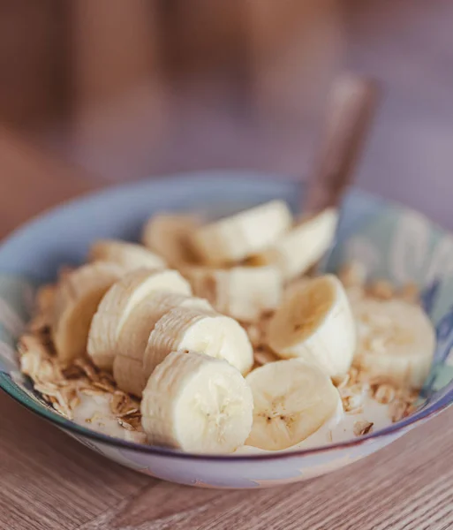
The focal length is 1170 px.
I'm curious how wide the banana slice at pixel column 197, row 405 is.
(A) 0.012 m
(B) 0.030 m
(C) 0.019 m
(D) 0.007 m
B
How much is the width of the wooden spoon?
0.019 m
Nearer to camera: the banana slice at pixel column 197, row 405, or the wooden spoon?
(A) the banana slice
(B) the wooden spoon
A
Estimate how far the banana slice at pixel column 197, row 405 lies from the wooden spoon at pixel column 342, row 140 in the physical scene.
(A) 0.126 m
(B) 0.205 m
B
